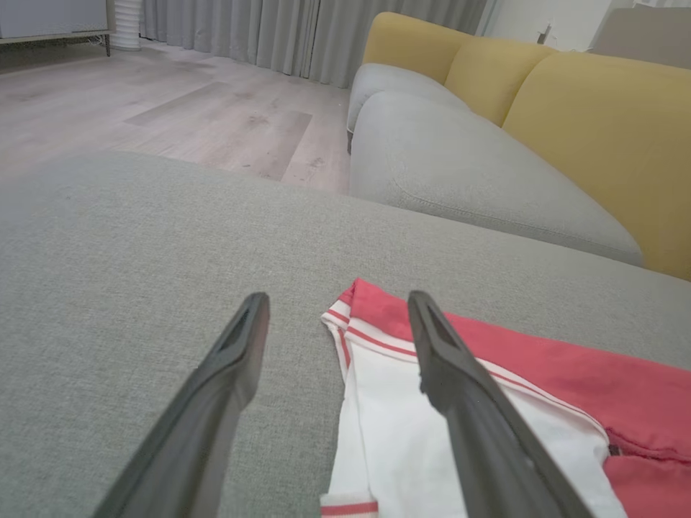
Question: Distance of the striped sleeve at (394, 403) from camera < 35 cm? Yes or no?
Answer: yes

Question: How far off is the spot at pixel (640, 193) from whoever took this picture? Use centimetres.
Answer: 80.0 cm

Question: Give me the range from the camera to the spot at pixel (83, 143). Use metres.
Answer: 1.226 m

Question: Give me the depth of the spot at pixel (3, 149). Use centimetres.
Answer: 107.0 cm

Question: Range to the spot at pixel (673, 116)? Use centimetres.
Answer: 77.0 cm

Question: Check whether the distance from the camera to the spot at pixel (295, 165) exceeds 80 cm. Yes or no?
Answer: yes

